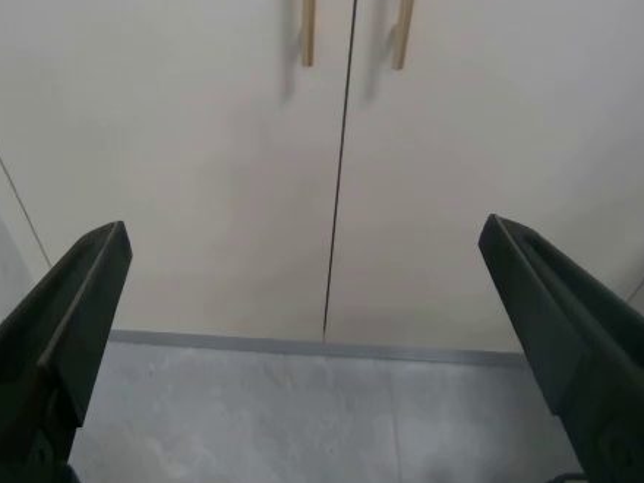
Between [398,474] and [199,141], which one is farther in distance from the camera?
[398,474]

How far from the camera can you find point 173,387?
833mm

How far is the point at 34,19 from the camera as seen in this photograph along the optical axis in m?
0.431

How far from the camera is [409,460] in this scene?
30.58 inches

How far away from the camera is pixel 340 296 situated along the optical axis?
2.342ft

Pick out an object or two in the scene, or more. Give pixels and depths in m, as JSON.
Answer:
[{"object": "cupboard doors", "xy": [171, 163], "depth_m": 0.545}]

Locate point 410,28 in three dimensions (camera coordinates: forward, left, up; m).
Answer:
(0.452, -0.080, 0.195)

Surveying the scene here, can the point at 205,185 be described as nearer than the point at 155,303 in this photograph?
Yes

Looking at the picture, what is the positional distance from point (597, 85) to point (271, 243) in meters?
0.394

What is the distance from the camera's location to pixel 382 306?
0.731m

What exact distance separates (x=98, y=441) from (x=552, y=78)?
0.811 meters

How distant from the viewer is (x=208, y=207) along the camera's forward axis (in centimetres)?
59.0

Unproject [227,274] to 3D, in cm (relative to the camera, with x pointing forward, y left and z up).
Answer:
(67.6, 13.6, -4.7)

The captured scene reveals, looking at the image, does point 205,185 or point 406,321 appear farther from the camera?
point 406,321

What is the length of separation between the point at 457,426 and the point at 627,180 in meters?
0.471

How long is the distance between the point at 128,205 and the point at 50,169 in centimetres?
9.9

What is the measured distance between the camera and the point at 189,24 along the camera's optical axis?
0.441 m

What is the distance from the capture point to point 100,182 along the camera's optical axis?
560 mm
